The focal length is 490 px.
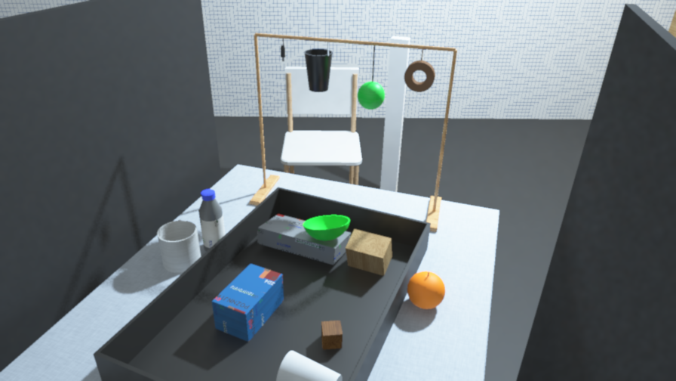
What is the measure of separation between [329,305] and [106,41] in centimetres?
71.9

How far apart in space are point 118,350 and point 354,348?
0.41 meters

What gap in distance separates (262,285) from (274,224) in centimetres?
23.9

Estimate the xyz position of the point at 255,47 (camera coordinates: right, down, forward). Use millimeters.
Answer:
(-200, -346, 1195)

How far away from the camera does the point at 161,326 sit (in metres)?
0.93

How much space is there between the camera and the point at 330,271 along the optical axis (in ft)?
3.57

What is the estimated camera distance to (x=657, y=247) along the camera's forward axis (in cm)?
62.1

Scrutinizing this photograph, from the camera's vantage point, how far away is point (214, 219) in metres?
1.10

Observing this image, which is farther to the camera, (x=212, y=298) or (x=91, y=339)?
(x=212, y=298)

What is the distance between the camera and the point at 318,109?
9.599ft

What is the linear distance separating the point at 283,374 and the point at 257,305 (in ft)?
0.53

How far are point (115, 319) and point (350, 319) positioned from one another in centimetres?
45.6

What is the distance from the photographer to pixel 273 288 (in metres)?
0.95

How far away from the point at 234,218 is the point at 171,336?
0.41 metres

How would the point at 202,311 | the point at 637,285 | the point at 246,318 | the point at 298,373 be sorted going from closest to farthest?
the point at 637,285 < the point at 298,373 < the point at 246,318 < the point at 202,311

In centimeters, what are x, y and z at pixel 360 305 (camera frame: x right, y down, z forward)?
(4.5, 23.2, 99.6)

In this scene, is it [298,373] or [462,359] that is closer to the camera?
[298,373]

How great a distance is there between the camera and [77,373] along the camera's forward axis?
0.84 meters

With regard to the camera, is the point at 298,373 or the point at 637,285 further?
the point at 298,373

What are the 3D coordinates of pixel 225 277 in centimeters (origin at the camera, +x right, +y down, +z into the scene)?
(-24.2, 18.8, 106.4)

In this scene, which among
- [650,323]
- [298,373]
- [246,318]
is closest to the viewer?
[650,323]

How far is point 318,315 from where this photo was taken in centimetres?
97.0

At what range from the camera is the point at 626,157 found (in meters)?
0.82
